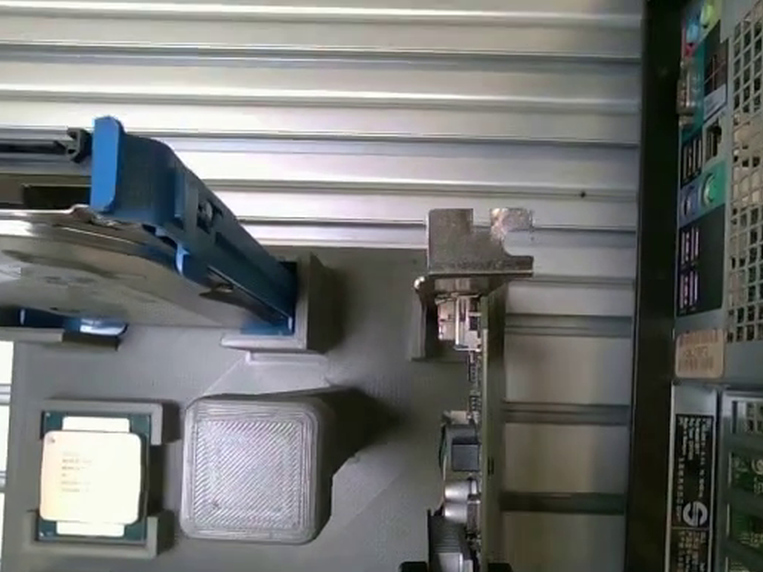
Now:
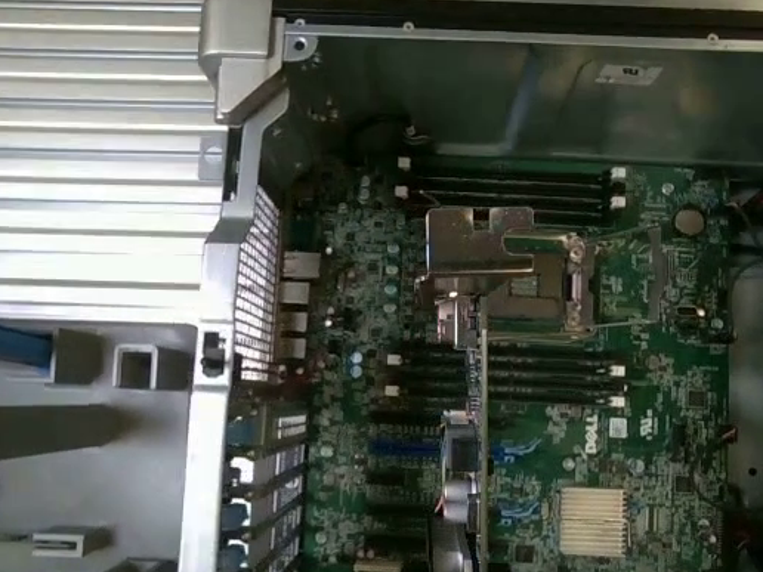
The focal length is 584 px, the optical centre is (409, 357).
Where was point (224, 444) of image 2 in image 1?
out of view
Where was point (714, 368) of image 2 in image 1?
out of view
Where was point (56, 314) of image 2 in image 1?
[260, 237]
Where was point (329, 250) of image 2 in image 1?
out of view
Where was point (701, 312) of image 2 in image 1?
out of view
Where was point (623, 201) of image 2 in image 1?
out of view
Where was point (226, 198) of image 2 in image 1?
out of view
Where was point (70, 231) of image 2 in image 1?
[277, 101]
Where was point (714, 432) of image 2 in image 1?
out of view
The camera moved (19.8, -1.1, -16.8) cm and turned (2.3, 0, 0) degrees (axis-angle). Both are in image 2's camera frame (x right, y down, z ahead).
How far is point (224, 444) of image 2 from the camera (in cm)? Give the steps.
Match in image 1: out of view, so can't triangulate
Depth by eye: about 24.9 cm
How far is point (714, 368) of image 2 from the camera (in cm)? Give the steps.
Match in image 1: out of view, so can't triangulate
Depth by eye: about 39.7 cm
